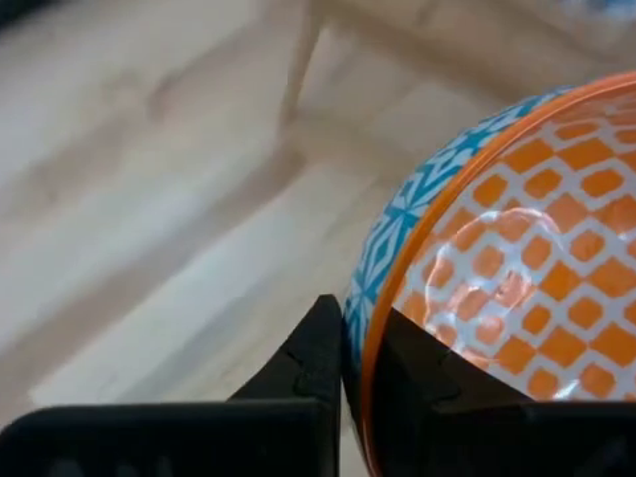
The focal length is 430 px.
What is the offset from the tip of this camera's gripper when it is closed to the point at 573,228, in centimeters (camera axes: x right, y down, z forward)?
(6.7, -2.3, 1.8)

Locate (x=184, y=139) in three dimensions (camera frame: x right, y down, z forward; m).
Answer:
(-0.111, -0.082, 0.354)

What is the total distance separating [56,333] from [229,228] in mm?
162

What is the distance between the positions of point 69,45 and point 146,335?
0.863ft

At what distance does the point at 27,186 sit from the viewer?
1.158 feet

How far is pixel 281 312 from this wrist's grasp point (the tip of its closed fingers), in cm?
28.0

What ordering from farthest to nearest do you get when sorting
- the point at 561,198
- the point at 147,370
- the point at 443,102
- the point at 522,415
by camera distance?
the point at 443,102 > the point at 147,370 > the point at 561,198 > the point at 522,415

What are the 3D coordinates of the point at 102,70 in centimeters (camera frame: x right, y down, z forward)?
(-19.0, -14.7, 37.4)

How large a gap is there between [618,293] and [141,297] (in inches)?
13.16

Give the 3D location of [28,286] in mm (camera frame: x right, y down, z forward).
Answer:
(-234, 39, 340)

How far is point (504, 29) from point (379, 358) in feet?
1.554

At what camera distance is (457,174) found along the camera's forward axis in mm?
81

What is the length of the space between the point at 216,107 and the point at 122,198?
113 millimetres

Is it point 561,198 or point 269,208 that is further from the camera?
point 269,208

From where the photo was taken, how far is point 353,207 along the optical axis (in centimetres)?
37.2

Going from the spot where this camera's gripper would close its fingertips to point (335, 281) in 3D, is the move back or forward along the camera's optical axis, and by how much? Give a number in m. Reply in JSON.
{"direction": "forward", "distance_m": 0.250}

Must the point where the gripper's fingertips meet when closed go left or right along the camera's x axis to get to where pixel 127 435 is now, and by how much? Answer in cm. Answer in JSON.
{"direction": "left", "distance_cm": 2.5}

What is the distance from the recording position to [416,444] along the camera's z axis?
0.062m

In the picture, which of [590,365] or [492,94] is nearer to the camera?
[590,365]

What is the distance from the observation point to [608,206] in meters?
0.124

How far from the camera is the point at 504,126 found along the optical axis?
8.5 cm

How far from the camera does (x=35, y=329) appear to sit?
13.24 inches

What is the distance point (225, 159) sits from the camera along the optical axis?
1.171ft

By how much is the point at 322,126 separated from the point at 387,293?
320 millimetres

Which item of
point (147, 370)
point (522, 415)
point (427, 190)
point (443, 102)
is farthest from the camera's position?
point (443, 102)

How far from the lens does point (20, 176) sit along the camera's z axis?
13.89 inches

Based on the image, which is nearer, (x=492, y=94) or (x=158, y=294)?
(x=158, y=294)
